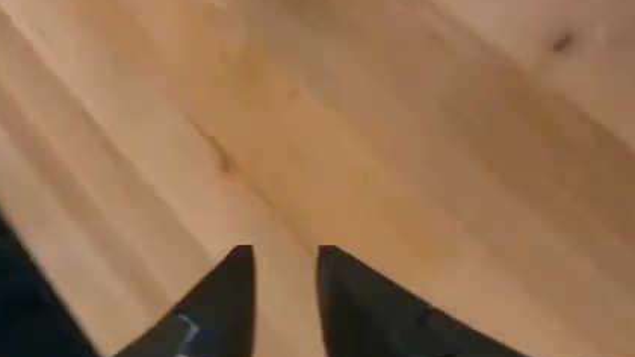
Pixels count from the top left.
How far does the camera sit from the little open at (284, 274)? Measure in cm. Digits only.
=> 18.5
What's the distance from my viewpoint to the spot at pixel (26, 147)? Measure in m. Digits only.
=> 0.282
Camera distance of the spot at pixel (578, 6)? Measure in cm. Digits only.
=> 11.7
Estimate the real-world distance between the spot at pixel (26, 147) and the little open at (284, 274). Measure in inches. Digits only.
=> 7.9
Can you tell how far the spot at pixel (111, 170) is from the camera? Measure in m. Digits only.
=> 0.234
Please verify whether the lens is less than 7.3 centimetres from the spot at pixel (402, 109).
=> no
